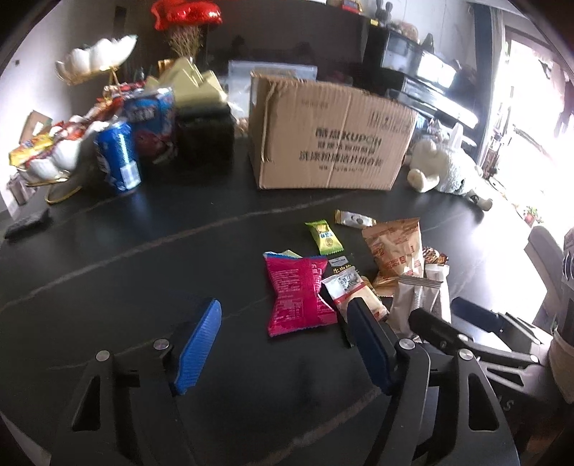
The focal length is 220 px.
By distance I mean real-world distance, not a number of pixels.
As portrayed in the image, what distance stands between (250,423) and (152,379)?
10.9 centimetres

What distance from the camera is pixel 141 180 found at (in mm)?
287

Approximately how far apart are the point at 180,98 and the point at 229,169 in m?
0.211

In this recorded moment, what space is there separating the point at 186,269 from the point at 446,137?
0.785 metres

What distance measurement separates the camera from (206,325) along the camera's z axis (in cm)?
9.3

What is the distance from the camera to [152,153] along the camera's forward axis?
299mm

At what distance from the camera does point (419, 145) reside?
1.314 ft

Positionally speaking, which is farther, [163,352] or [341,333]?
[341,333]

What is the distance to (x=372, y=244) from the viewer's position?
21.1 centimetres

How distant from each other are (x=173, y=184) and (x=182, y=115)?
0.133 metres

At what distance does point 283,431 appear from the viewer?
116 mm

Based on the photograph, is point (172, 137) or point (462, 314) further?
point (172, 137)

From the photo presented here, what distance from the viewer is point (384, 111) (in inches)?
8.96

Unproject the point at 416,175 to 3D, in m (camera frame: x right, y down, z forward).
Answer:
(0.256, -0.132, 0.357)

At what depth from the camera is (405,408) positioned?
0.042m

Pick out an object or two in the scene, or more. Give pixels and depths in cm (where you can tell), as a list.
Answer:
- small green packet (325, 238): 24.1 cm
- remote (27, 224)
- blue can (118, 157): 22.3 cm
- tan bag (395, 247): 19.8 cm
- black box (205, 132): 32.6 cm
- dark table (126, 258): 19.7 cm

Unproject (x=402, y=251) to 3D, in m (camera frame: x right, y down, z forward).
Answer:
(0.116, 0.008, 0.196)

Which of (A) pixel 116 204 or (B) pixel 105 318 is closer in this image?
(B) pixel 105 318
